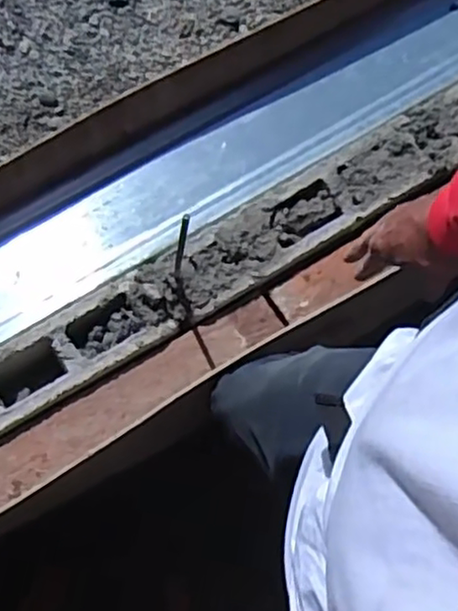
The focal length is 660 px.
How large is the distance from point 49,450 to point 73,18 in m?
0.874

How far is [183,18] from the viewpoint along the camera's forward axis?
1.333 metres

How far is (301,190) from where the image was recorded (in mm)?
905

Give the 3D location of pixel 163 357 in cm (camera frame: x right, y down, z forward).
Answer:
(-8.5, 6.7, 82.3)

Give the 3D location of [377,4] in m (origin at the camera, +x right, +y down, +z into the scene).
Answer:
(0.194, -0.403, 1.014)

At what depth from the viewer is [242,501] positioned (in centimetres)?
134.8

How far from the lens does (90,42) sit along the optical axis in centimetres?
127.4

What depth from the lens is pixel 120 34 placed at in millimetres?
1294

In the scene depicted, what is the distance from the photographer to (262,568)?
51.11 inches

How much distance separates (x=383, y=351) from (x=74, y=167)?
1.707ft

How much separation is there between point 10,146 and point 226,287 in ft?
1.830

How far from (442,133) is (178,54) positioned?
22.28 inches

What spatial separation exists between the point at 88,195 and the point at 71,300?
0.468 feet

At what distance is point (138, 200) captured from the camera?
34.87 inches

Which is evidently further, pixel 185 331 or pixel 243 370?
pixel 185 331

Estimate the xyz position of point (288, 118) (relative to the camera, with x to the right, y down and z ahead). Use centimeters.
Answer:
(7.3, -24.5, 95.8)

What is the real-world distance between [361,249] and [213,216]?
0.253 meters

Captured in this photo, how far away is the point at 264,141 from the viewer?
945 millimetres

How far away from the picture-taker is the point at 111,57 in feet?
4.182
